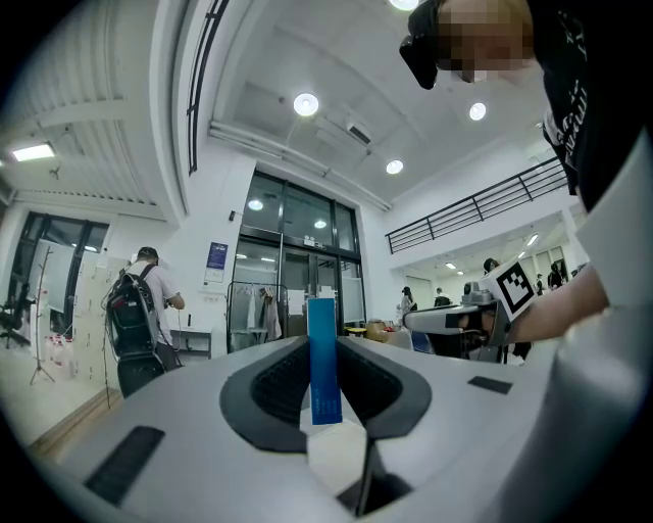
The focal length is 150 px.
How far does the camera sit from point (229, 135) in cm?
273.5

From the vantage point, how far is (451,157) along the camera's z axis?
11.349 ft

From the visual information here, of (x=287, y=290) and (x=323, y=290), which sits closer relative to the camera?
(x=287, y=290)

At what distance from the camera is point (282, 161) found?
381.6 centimetres

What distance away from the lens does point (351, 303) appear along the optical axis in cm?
415.8

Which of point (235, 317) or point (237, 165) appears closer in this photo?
point (235, 317)

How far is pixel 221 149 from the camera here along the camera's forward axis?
2.82 m

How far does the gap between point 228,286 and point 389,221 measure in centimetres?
567.8

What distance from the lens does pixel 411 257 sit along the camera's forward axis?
15.150 ft

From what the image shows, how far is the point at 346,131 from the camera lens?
3260mm

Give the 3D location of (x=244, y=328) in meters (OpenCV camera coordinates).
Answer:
(-1.383, 1.187, 2.488)

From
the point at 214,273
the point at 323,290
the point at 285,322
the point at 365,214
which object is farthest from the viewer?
the point at 365,214

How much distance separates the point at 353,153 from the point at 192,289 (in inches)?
198.51

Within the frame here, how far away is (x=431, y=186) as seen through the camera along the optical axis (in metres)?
4.33

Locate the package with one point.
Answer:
(322,358)

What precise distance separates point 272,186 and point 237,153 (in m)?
1.25

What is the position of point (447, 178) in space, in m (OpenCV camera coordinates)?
(4.107, -2.750, 3.838)

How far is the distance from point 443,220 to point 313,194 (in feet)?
13.49
